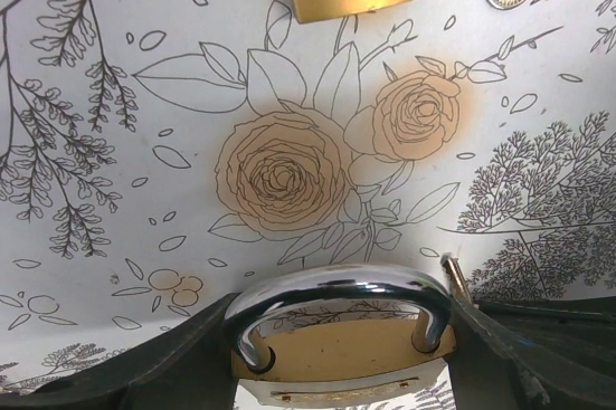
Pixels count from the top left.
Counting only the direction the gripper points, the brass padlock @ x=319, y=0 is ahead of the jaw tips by 1.7 centimetres.
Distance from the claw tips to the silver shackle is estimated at 4.5 centimetres.
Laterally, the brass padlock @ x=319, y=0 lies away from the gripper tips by 0.5 centimetres to the left.
